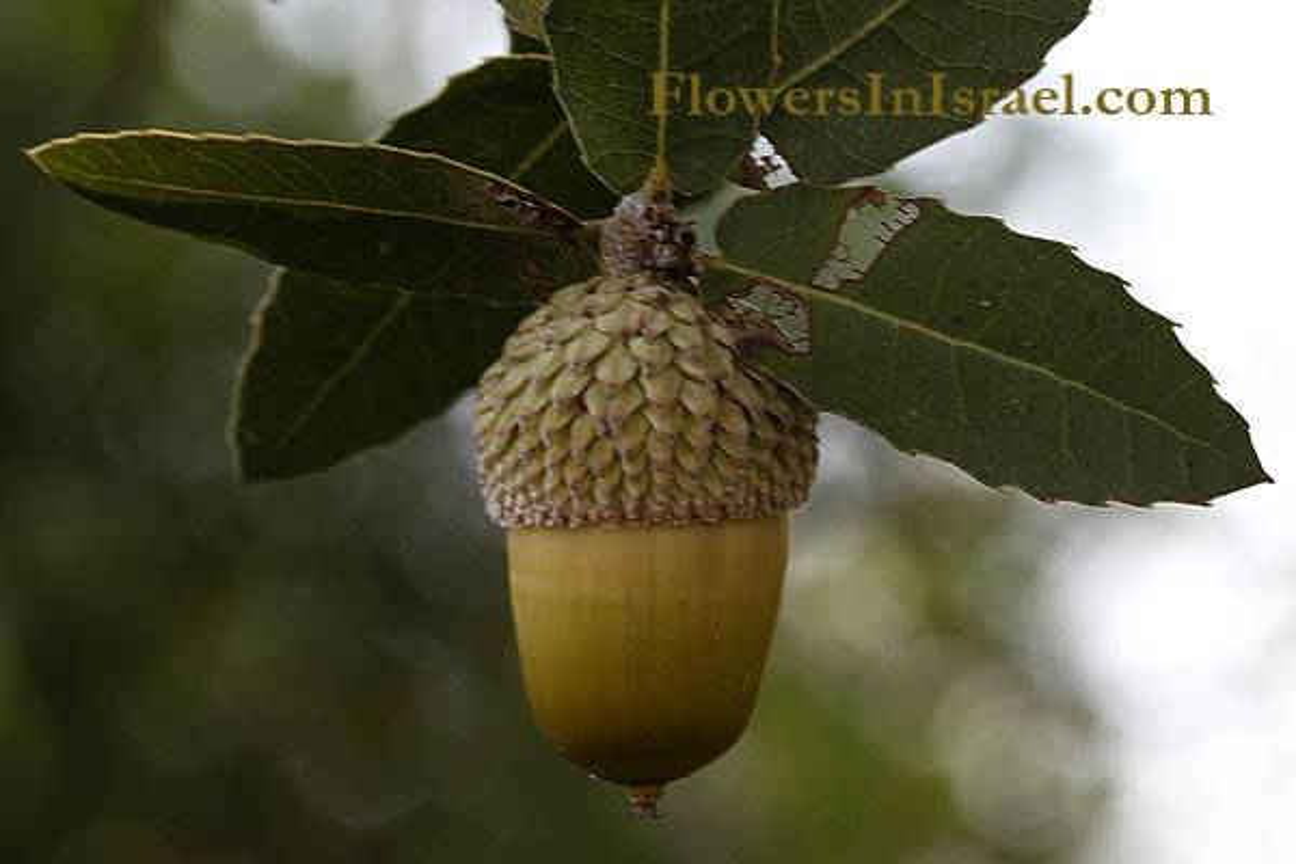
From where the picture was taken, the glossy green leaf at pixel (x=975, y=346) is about 4.2 inches away.
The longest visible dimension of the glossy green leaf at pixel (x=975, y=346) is 1.3 inches.
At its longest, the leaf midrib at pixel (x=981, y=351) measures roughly 1.4 inches.
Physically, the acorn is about 1.5 inches in length.
